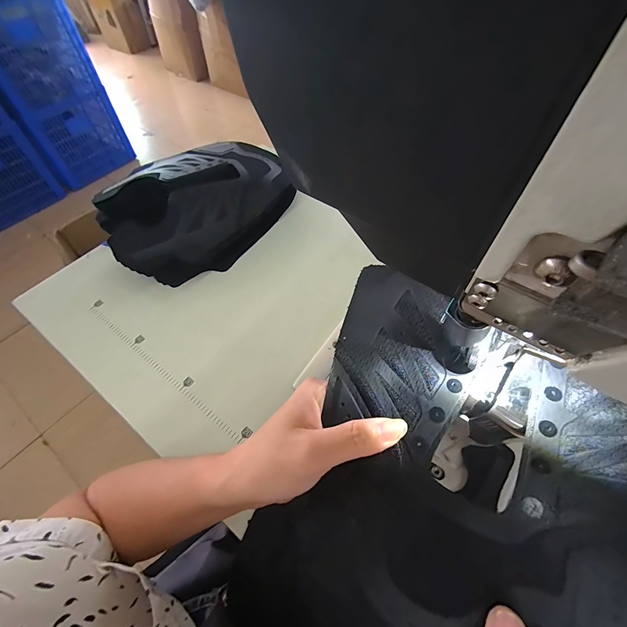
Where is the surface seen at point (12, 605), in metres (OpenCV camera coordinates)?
(-0.165, 0.160, 0.175)

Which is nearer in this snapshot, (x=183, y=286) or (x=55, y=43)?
(x=183, y=286)

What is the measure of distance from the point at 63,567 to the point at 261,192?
1.482ft

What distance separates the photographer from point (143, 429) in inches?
14.35

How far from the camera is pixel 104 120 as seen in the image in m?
2.05

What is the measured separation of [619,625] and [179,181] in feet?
1.92

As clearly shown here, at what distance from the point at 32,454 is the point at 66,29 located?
221.4 cm

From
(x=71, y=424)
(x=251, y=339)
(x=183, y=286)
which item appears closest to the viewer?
(x=251, y=339)

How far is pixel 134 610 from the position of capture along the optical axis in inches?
9.27

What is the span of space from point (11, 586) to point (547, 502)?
11.46 inches

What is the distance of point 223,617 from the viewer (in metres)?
0.29

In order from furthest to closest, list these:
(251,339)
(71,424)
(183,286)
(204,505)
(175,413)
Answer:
(71,424) > (183,286) > (251,339) > (175,413) > (204,505)

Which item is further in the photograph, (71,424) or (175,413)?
(71,424)

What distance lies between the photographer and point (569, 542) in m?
0.15

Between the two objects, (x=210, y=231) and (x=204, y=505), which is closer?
(x=204, y=505)

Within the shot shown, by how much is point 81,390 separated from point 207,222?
3.525ft

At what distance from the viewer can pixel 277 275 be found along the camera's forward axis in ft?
1.64

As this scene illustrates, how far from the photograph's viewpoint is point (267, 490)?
18.0cm

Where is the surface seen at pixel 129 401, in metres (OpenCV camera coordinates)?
(-0.218, 0.104, 0.378)

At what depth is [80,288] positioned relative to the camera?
48.3 centimetres

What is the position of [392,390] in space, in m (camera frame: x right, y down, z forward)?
(0.049, 0.048, 0.198)

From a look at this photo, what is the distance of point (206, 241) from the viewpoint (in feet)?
1.52

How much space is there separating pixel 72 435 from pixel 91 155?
1.85m
